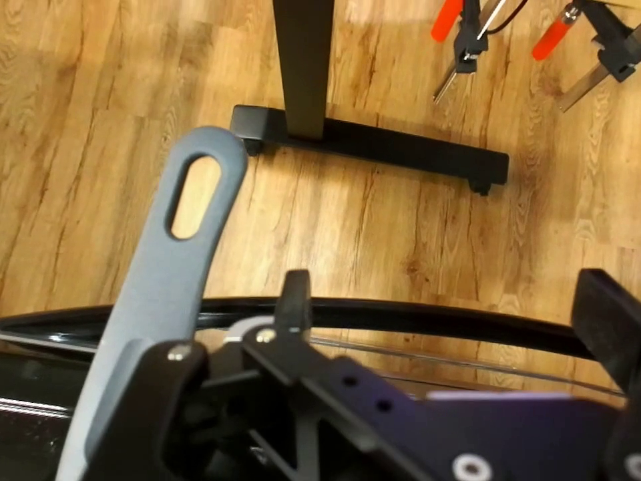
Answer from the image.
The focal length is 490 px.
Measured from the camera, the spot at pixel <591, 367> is 117cm away.
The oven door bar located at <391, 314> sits 35cm from the camera.
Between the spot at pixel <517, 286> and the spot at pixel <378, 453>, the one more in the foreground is the spot at pixel <378, 453>.
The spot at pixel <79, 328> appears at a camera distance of 34cm.
